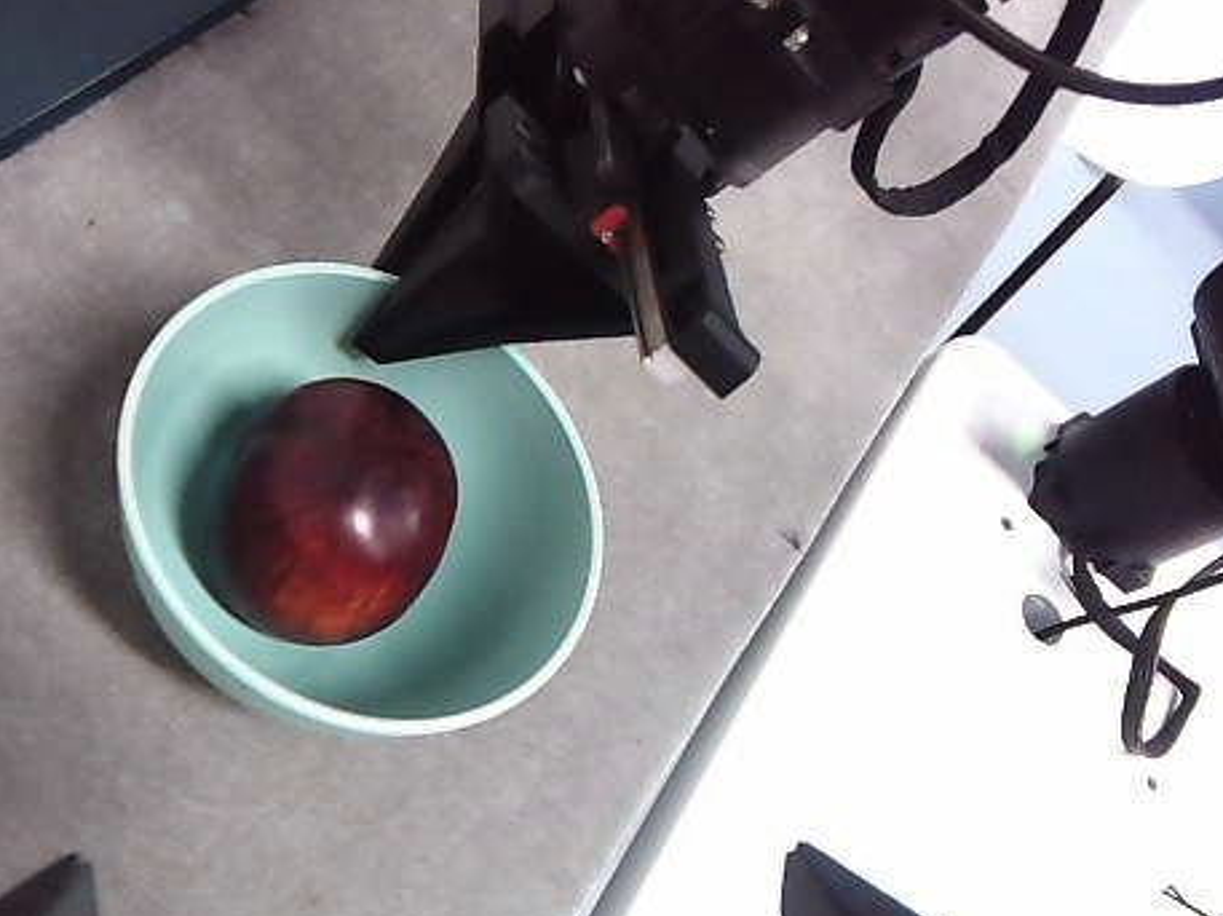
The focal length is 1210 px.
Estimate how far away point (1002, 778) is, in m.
0.41
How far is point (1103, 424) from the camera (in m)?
0.46
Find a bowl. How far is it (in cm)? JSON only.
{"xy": [496, 617], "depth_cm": 31.1}
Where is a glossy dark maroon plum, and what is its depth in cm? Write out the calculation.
Location: (343, 496)
Opposite edges: (296, 639), (380, 387)
Apparent span = √((380 - 296)² + (639 - 387)²) = 266 px
Actual span ≈ 6.5 cm
Depth = focal length · actual span / apparent span = 1210 · 6.5 / 266 = 29.6 cm
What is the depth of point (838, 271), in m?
0.47
